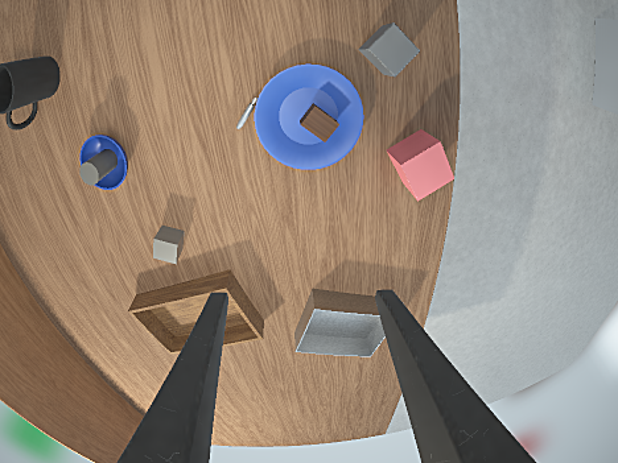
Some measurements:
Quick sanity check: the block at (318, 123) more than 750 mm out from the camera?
no
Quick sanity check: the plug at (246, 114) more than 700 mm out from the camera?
no
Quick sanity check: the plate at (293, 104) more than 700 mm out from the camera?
no
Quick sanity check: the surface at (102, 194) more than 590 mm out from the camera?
no
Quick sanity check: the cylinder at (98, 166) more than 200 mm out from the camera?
yes
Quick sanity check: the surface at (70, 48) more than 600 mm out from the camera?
no
